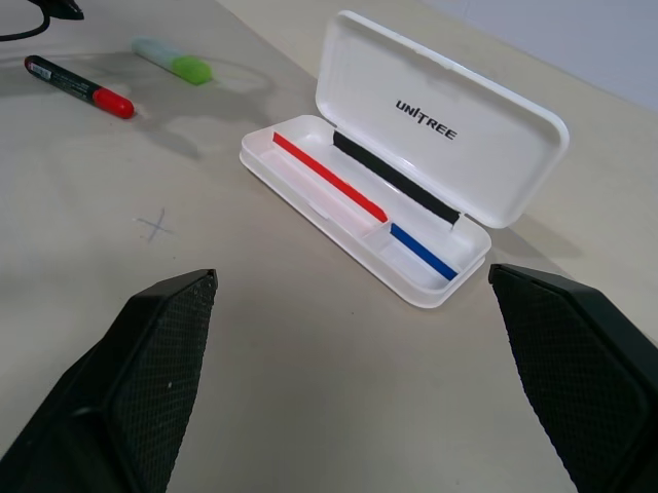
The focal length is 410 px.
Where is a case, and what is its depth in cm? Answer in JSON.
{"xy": [478, 146], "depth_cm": 28.9}
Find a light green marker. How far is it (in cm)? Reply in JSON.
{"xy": [188, 67], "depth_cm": 40.8}
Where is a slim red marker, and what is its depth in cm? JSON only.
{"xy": [280, 139], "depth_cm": 34.0}
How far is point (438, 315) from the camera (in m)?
0.249
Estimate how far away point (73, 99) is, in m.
0.368
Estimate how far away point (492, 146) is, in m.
0.282
